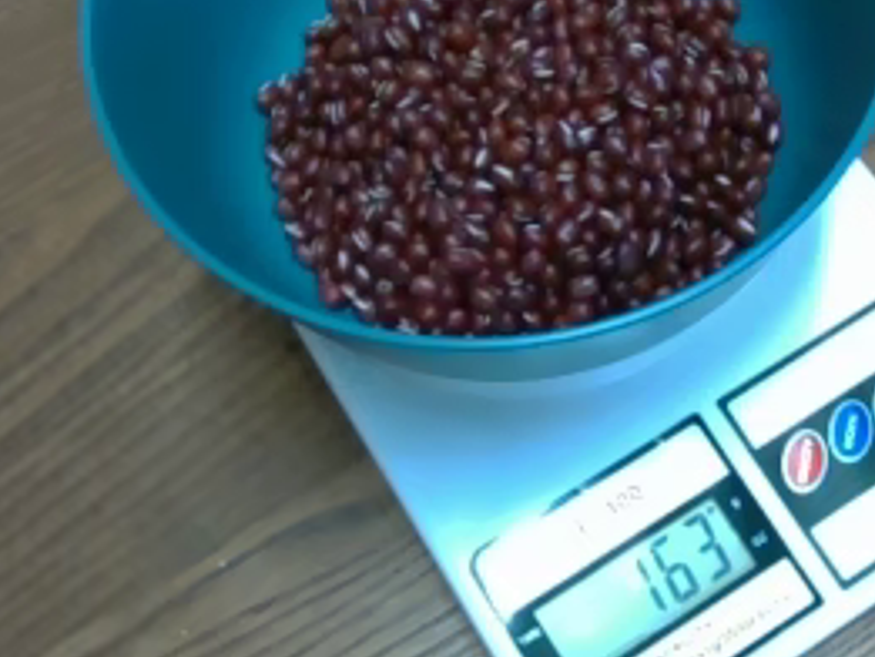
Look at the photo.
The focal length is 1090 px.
If a hook dragged the display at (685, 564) horizontally until it lined up with the picture's centre, would it move left or right?
Answer:
left
To keep a napkin apart from the display, which side of the photo, right or left, should it be placed on?
Answer:
left
